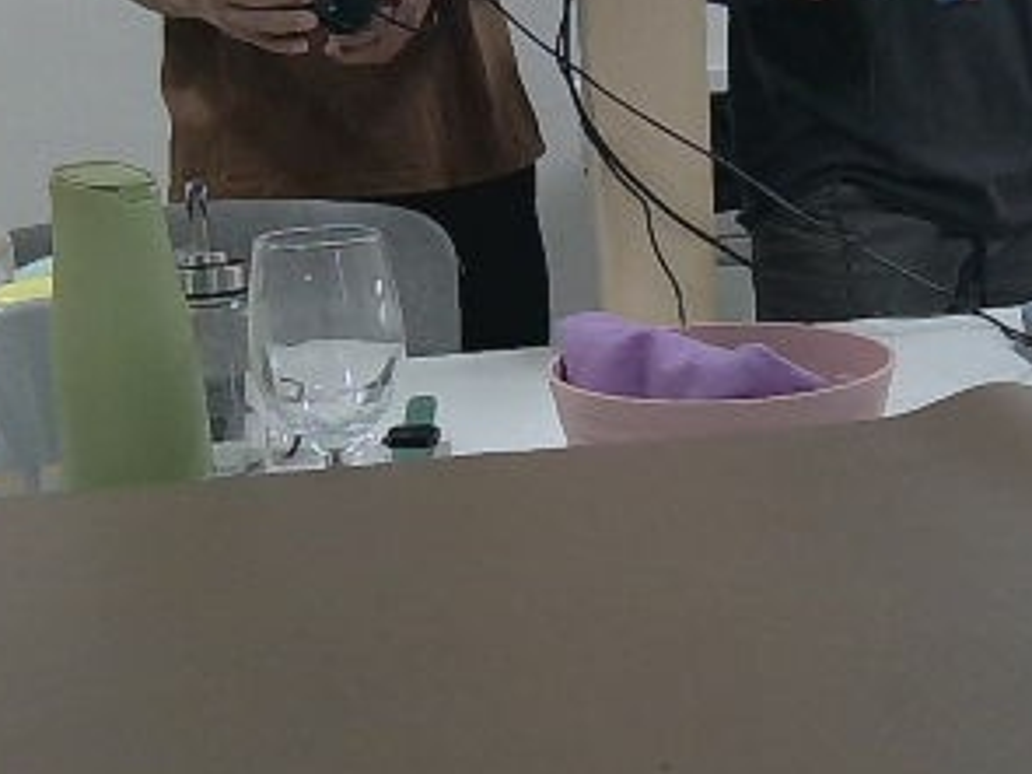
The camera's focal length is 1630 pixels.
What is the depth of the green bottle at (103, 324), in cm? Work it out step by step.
Actual span ≈ 6.1 cm
Opposite edges: (55, 330), (191, 315)
Apparent span = sqrt((191 - 55)^2 + (330 - 315)^2) = 137 px
Distance = focal length * actual span / apparent span = 1630 * 6.1 / 137 = 72.6 cm
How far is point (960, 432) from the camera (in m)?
0.72
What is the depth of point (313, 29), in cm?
158.1
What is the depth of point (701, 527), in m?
0.62
